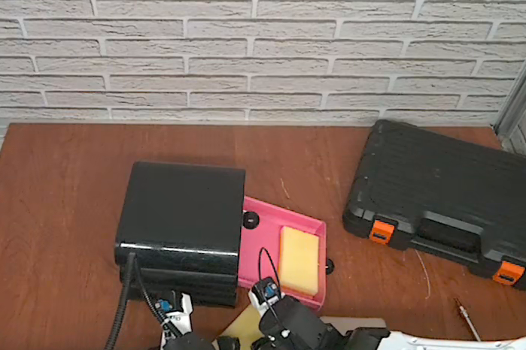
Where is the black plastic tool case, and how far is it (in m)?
(491, 210), 1.000 m
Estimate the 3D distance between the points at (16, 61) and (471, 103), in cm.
100.8
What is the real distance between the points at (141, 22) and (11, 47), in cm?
27.9
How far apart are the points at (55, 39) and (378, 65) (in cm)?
67.7
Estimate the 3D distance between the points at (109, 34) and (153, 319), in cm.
60.8
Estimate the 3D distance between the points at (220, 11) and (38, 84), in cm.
43.7
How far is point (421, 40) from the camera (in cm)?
111.1
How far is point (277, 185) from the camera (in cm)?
113.2
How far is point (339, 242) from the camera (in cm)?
104.7
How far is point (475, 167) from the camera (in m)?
1.066
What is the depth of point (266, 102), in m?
1.238
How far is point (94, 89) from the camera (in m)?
1.200
